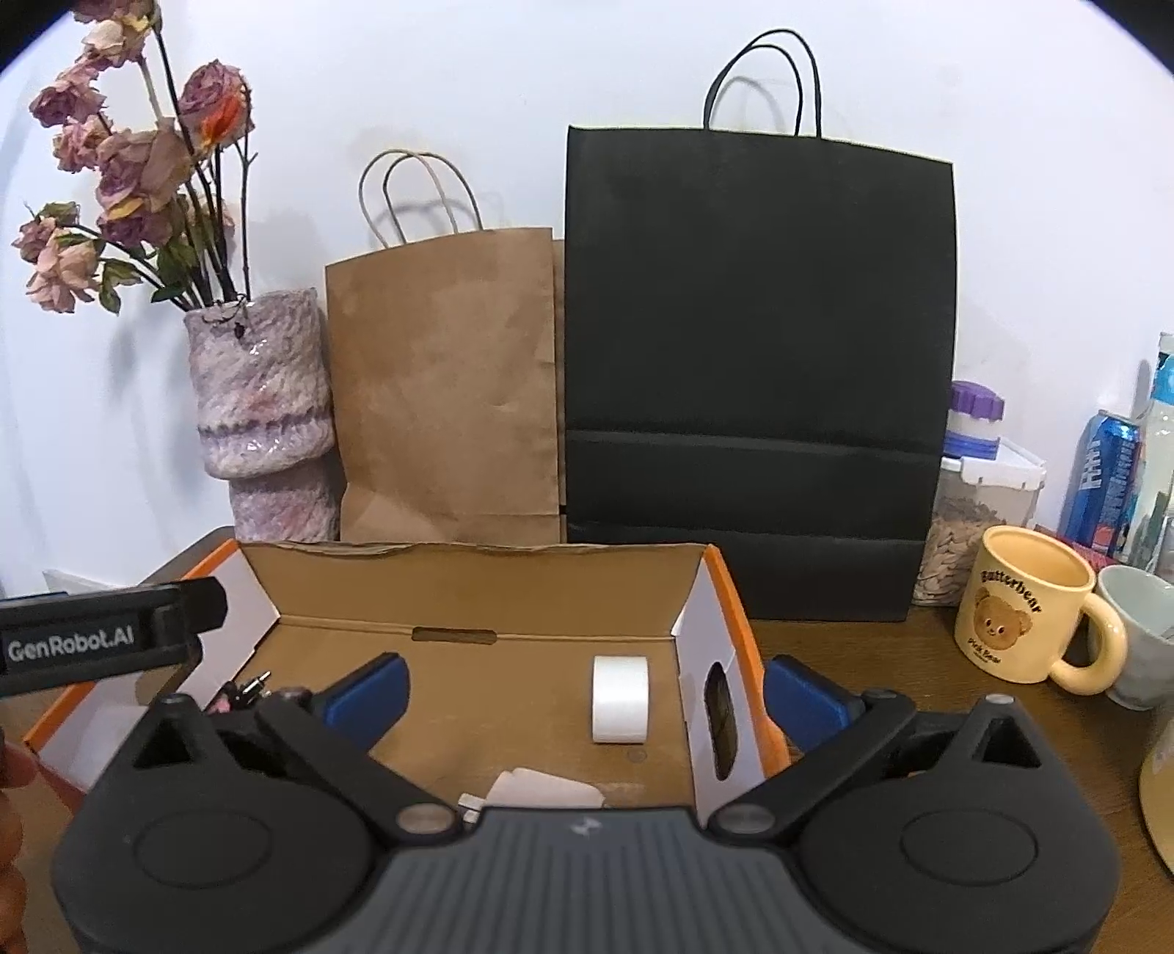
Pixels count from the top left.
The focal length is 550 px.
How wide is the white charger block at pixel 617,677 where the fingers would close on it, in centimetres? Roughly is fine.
3
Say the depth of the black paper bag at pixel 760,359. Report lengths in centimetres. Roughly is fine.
31
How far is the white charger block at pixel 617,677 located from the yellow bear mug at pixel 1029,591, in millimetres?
266
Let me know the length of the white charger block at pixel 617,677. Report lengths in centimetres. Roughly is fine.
4
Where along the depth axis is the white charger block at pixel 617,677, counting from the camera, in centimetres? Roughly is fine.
25
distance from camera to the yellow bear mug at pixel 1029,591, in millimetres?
260
